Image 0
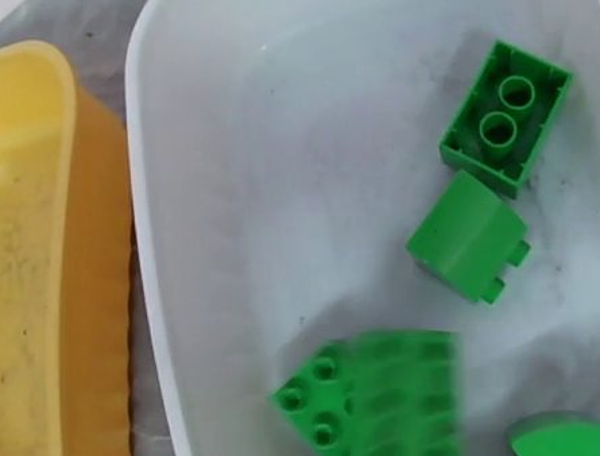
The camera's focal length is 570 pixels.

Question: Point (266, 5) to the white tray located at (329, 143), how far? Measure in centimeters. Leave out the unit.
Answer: 6.4

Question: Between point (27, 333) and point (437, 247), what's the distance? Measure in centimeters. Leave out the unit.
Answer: 20.7

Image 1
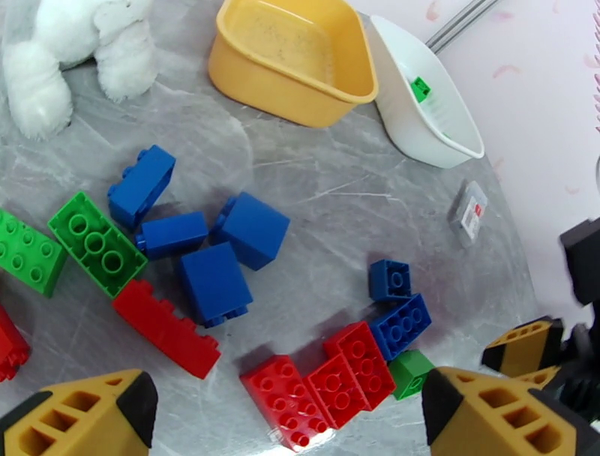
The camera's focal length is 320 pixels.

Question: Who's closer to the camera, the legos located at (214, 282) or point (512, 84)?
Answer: legos located at (214, 282)

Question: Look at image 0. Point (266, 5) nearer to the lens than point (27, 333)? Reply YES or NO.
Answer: YES

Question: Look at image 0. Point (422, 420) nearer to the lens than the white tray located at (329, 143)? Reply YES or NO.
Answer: YES

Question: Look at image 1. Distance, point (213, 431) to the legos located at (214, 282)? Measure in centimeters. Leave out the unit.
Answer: 9.9

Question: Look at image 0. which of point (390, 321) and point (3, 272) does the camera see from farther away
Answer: point (3, 272)

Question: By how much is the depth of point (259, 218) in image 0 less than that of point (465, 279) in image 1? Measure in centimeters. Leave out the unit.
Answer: 11.6

